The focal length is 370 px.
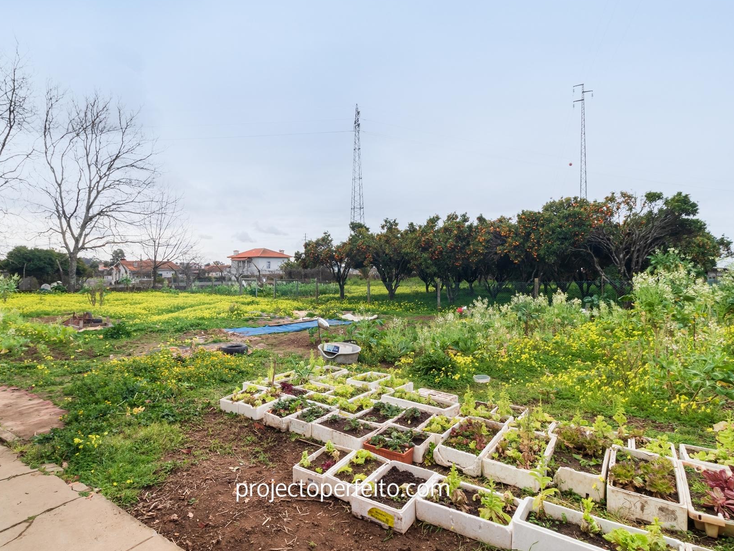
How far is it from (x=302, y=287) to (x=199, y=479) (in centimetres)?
2217

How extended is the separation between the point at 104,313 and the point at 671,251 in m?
16.3

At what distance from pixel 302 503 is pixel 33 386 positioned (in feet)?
15.9

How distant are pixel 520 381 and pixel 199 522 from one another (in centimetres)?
456

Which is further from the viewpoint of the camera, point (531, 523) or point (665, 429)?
point (665, 429)

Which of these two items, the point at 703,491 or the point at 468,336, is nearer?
the point at 703,491

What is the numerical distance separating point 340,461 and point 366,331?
442 cm

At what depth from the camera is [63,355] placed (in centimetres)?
695

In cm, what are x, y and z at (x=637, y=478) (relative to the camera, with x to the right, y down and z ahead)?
(178, 135, 260)

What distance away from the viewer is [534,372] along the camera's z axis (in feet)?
19.4

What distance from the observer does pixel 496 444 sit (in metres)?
3.20

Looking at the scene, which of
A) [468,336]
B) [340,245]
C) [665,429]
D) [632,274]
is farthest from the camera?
[340,245]

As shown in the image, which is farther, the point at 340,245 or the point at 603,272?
the point at 340,245

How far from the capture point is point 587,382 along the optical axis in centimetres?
506

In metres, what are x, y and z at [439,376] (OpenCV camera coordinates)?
(1.05, 1.49, 5.61)

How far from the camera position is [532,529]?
222 cm

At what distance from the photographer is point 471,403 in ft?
12.3

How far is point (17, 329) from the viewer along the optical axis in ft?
27.2

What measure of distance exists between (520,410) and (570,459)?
1.11 metres

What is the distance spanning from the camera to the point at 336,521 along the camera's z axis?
2.51m

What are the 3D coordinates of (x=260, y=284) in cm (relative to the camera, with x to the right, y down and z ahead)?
(-793, 67, 2699)

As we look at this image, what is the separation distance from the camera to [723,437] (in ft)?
8.92

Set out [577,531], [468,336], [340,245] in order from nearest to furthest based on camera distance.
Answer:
[577,531], [468,336], [340,245]
